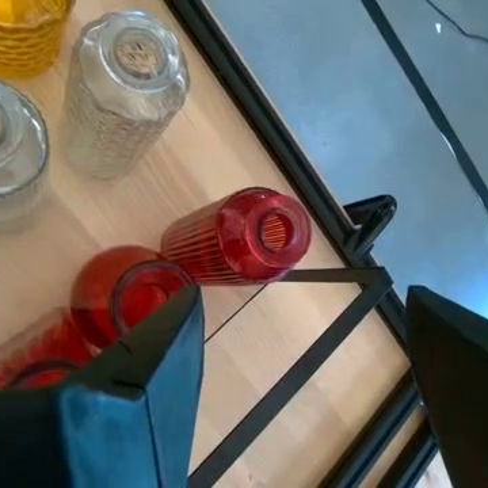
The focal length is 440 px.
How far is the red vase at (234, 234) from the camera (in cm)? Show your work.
Physical size ~ 4.5 cm
Endpoints: (220, 201), (256, 283)
Apparent size = sqrt((256 - 220)**2 + (283 - 201)**2) = 90 px
Distance from the camera = focal length * physical size / apparent size = 440 * 4.5 / 90 = 22.0 cm
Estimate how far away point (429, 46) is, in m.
1.782
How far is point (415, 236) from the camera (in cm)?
165.2
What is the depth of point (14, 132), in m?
0.167
